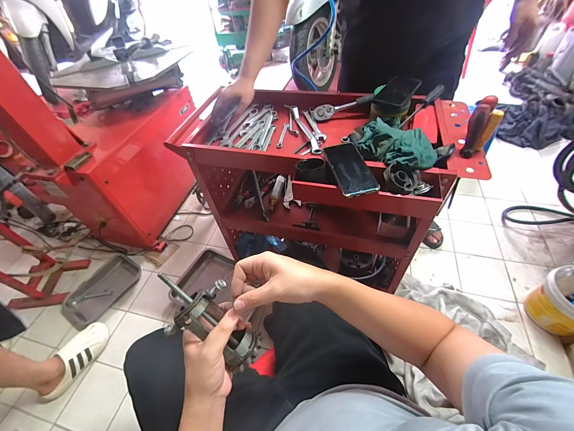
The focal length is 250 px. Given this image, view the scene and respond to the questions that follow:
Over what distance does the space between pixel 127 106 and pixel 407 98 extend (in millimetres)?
1266

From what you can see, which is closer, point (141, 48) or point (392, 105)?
point (392, 105)

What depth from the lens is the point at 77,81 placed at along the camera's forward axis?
1054mm

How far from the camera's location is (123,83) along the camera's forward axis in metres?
1.007

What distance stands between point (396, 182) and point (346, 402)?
0.389 meters

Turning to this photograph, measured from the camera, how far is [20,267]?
51.09 inches

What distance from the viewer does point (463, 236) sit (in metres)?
1.147

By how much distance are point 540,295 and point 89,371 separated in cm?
163.2

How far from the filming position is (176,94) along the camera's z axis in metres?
1.282

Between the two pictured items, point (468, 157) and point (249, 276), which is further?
point (468, 157)

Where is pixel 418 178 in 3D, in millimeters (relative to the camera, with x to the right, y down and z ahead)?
(276, -77, 532)

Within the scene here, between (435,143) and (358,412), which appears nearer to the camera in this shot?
(358,412)

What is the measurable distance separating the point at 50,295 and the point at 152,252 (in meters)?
0.429

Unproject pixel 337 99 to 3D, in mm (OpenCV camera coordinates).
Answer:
(158, -359, 790)

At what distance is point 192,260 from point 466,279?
120.4 centimetres

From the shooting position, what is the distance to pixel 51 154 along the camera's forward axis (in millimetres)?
902

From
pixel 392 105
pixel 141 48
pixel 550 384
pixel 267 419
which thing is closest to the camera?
pixel 550 384

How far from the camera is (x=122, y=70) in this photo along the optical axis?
42.74 inches

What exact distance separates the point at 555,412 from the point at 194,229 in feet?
4.504

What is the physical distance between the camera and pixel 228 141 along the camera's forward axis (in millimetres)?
753

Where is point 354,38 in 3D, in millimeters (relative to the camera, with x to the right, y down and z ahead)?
(199, -525, 757)

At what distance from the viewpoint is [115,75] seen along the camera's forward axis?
106.0cm

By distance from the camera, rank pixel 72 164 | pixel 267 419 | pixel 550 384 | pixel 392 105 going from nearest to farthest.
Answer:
pixel 550 384 < pixel 267 419 < pixel 392 105 < pixel 72 164
